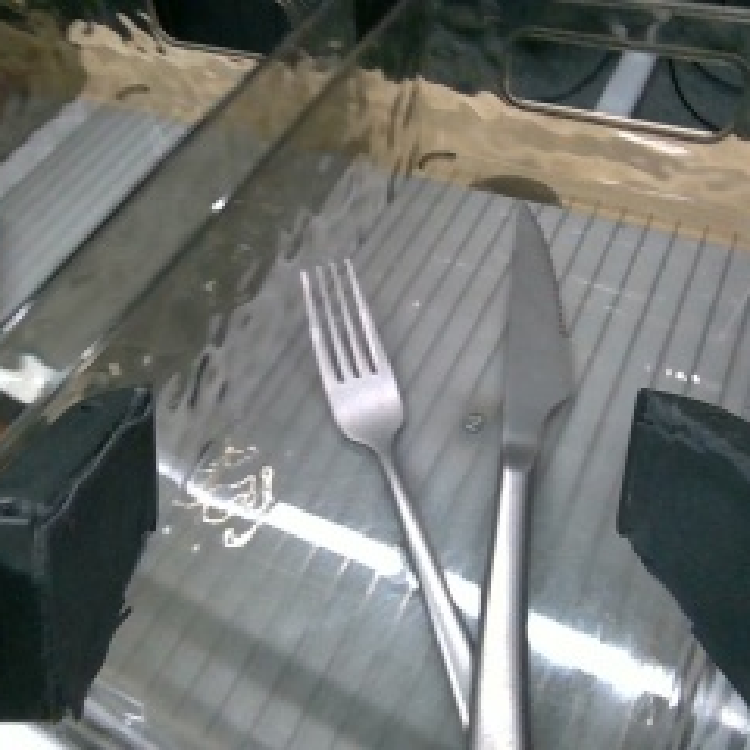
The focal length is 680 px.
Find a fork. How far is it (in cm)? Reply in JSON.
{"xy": [360, 385], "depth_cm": 23.2}
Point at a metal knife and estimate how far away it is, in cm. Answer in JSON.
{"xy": [539, 379], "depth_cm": 22.8}
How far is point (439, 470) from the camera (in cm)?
21.4
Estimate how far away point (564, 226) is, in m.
0.267
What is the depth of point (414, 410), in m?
0.227
